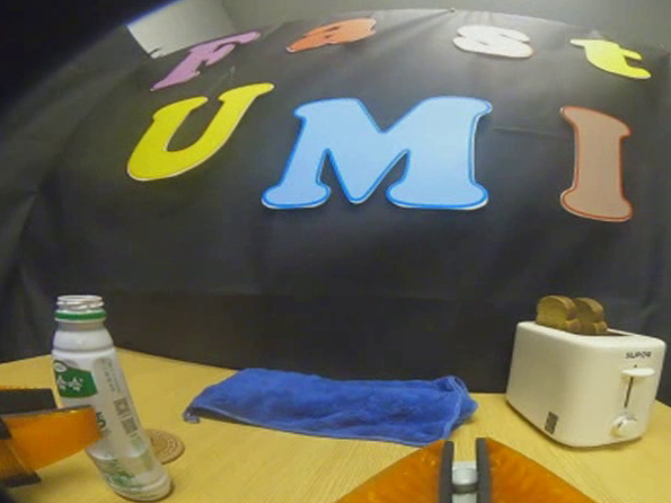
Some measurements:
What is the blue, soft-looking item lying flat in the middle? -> It looks like a folded blue towel or cloth.
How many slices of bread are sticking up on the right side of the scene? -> Two slices.
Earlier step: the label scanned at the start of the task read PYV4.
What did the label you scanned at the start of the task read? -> PYV4
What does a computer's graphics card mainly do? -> It mainly processes and renders images for display on a screen.
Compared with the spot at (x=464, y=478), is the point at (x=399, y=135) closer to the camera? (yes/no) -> No
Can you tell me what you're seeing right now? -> I see a wooden table with an open white bottle, a blue cloth and a white toaster holding bread, in front of a black backdrop with colorful letters reading "Fast UMI".
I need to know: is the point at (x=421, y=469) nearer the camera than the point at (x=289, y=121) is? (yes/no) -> Yes
